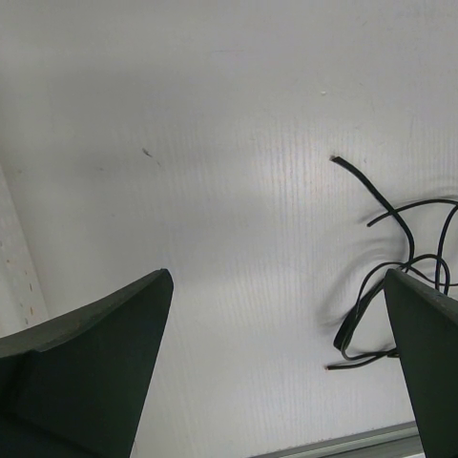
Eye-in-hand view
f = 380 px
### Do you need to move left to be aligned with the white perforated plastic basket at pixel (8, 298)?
Yes.

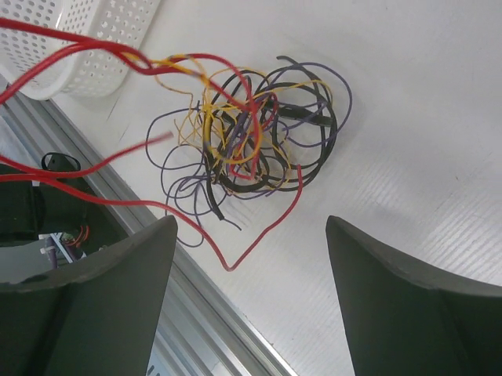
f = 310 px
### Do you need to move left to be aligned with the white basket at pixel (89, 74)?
Yes.

